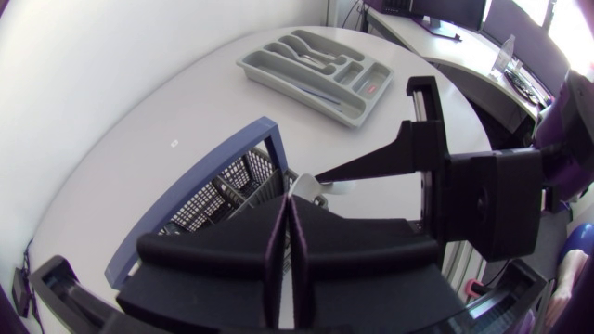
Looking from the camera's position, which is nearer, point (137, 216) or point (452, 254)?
point (452, 254)

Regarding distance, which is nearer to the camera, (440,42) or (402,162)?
(402,162)

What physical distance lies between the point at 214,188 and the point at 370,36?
82.5cm

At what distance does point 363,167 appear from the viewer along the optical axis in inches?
4.78

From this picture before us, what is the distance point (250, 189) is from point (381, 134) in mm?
301

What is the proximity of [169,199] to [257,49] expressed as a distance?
0.528 m

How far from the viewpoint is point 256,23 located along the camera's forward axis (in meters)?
0.767

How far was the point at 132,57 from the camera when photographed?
1.453ft

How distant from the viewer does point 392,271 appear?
0.124 ft

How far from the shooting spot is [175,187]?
0.441 feet

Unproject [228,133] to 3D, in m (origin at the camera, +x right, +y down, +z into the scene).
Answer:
(-0.130, -0.040, 0.444)

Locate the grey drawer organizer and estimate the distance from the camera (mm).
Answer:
(279, 83), 463 mm

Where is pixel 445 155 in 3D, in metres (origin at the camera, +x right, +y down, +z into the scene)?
(0.092, 0.002, 0.098)

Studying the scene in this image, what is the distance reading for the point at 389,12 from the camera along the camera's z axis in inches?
36.67

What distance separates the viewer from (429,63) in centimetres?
68.2

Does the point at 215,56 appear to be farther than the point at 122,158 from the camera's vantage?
Yes

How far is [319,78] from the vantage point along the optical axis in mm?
487

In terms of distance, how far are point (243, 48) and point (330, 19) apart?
410 millimetres
